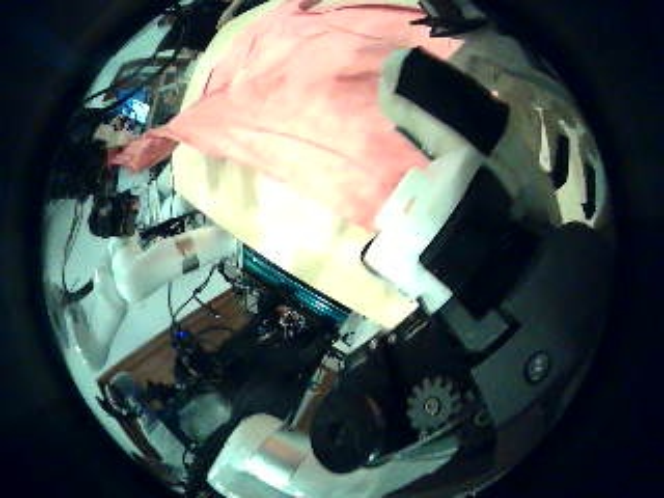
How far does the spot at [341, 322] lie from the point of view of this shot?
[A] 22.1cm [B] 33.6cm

[B] 33.6cm

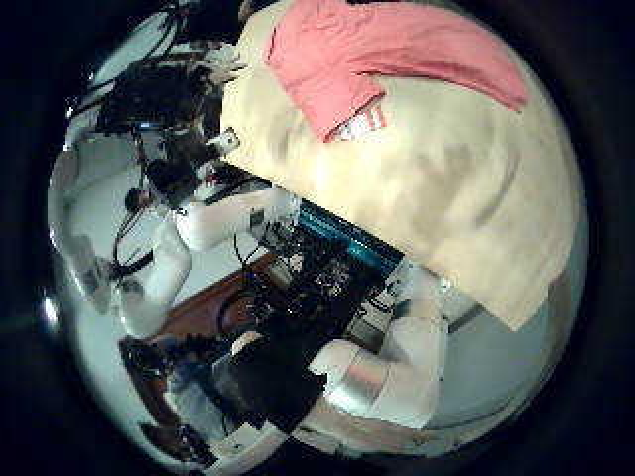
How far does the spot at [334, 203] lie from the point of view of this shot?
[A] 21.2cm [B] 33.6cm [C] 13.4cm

[B] 33.6cm

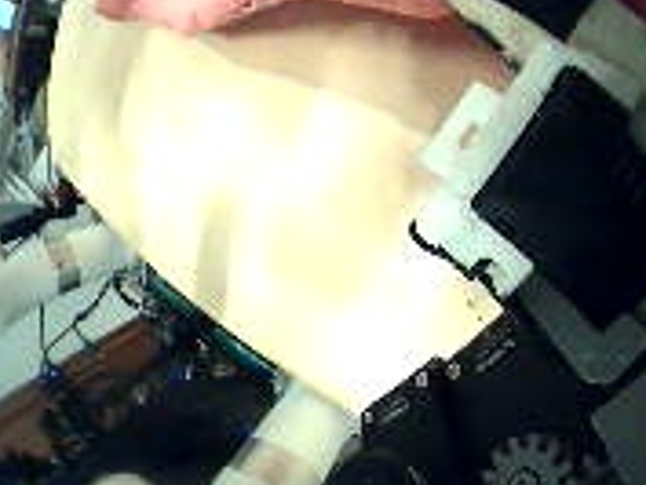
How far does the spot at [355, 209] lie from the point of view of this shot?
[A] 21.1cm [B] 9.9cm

[A] 21.1cm

